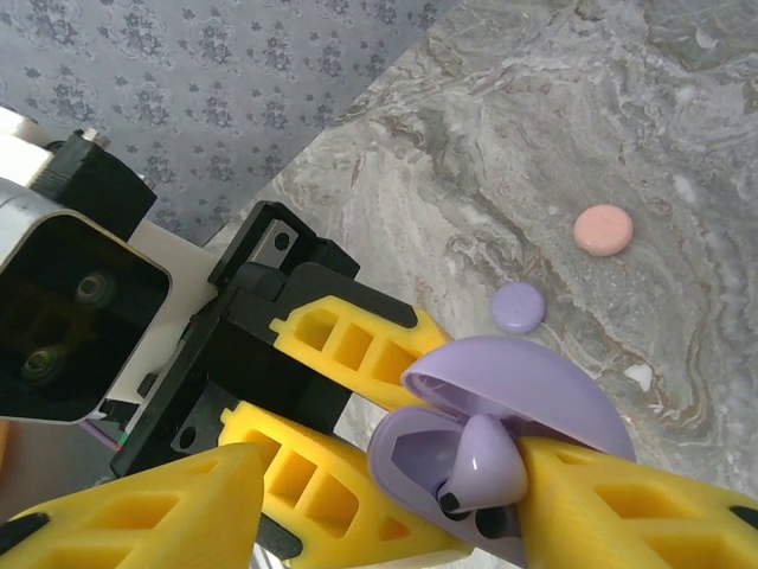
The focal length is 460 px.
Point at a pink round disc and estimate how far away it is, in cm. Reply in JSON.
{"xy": [604, 225], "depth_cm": 41.5}
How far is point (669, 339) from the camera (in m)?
0.37
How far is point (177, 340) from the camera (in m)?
0.15
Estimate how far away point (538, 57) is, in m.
0.56
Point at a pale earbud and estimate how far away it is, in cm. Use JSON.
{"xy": [488, 477], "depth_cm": 8.3}
